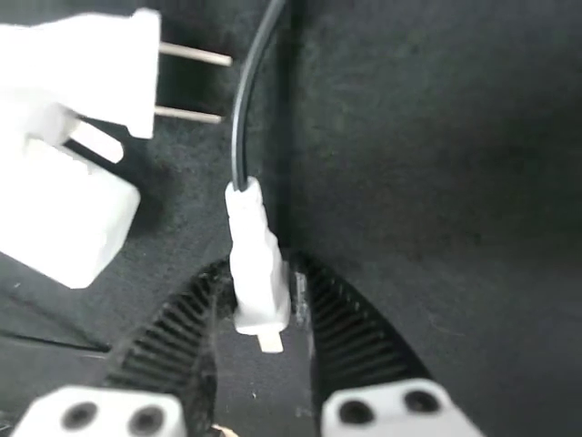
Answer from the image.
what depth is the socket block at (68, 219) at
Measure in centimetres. 10.1 cm.
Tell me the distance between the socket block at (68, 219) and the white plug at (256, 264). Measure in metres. 0.047 m.
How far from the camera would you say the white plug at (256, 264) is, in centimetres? 10.7 cm.
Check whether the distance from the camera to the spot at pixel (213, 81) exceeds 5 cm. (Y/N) Y.
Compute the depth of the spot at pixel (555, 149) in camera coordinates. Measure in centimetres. 9.2 cm.
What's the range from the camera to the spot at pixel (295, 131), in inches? 3.8 in.
